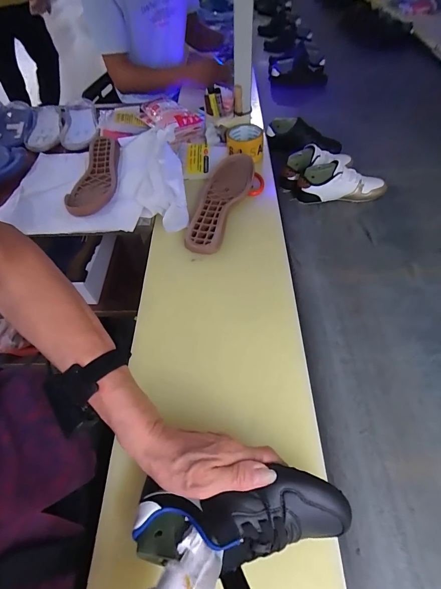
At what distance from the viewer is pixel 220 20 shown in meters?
1.253

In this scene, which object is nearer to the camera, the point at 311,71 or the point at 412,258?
the point at 412,258

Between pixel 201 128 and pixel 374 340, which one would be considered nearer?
pixel 374 340

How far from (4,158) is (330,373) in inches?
34.30

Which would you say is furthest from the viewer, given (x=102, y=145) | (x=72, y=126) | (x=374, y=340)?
(x=72, y=126)

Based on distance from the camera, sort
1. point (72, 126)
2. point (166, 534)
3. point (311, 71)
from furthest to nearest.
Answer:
point (311, 71) > point (72, 126) > point (166, 534)

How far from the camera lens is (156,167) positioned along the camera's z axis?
2.133 feet

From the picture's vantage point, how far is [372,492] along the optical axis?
406 millimetres

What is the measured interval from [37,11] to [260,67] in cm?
113.6

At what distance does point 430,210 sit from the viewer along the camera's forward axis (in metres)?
0.726

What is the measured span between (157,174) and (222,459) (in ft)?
1.783

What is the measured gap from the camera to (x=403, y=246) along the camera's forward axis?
2.206 feet

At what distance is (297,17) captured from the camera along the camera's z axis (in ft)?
3.956

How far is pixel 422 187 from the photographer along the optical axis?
2.581 ft

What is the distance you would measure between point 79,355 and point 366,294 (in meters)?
0.523

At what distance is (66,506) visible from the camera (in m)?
0.381

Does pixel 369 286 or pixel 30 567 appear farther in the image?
pixel 369 286

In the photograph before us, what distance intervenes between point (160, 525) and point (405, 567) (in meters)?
0.299

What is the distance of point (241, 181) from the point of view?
684 mm

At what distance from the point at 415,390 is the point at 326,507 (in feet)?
0.931

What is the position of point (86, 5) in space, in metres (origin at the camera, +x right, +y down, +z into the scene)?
(-0.379, -0.816, 0.879)

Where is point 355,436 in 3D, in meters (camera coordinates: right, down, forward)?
(0.195, 0.204, 0.448)

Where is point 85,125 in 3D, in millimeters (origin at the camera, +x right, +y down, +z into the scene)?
(-372, -465, 855)
